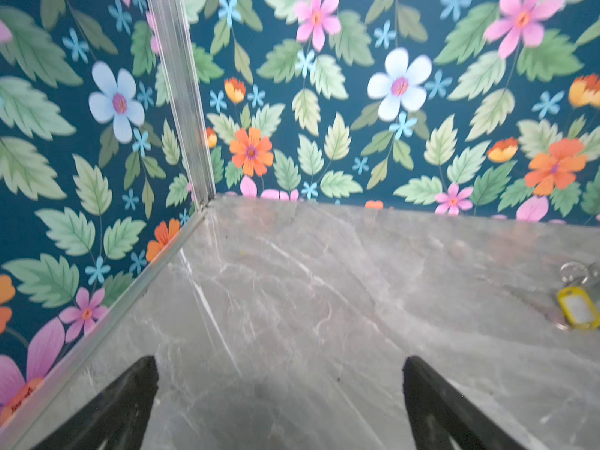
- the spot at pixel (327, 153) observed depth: 46 centimeters.
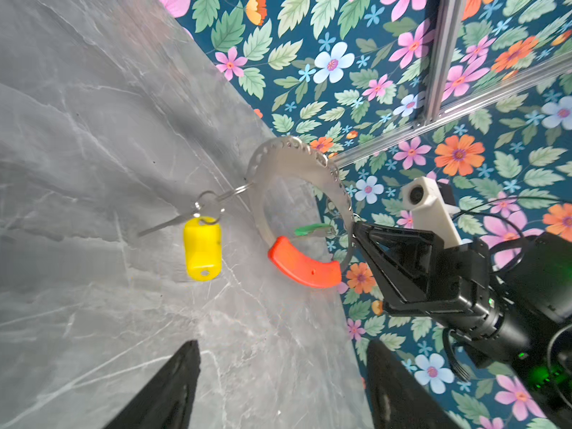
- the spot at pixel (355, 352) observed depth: 71 centimeters.
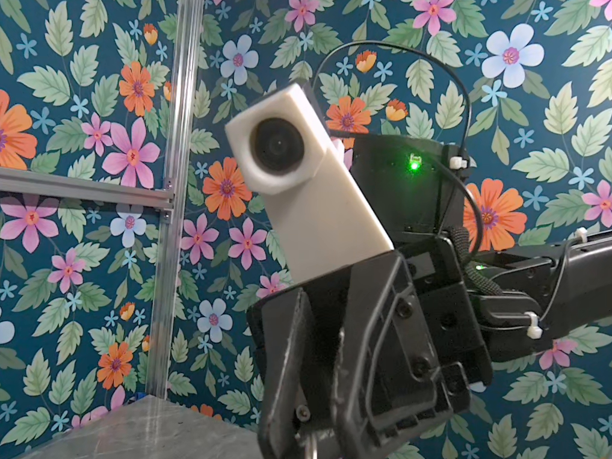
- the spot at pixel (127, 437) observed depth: 68 centimeters.
